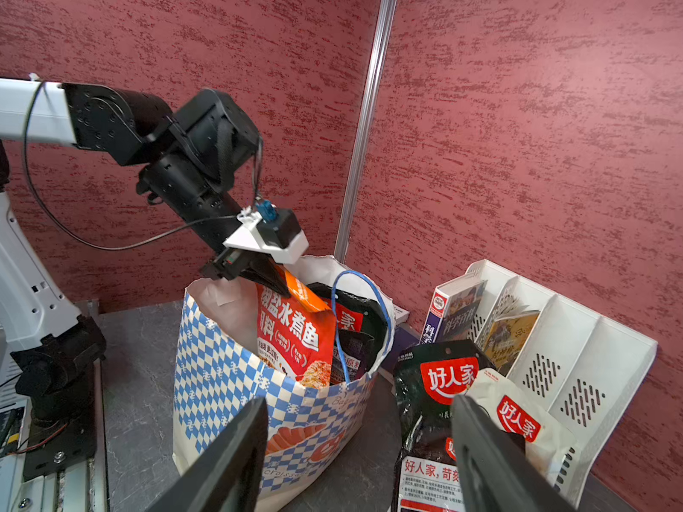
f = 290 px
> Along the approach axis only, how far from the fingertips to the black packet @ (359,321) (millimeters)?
313
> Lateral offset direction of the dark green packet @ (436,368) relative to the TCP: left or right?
right
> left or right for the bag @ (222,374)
left
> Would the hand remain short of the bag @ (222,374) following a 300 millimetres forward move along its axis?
no
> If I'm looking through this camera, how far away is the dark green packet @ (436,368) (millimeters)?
430
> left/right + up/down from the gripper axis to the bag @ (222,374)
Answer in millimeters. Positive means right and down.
-148, 166
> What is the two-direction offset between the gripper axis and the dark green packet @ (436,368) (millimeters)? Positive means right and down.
118, 252
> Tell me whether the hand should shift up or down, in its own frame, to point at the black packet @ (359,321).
down
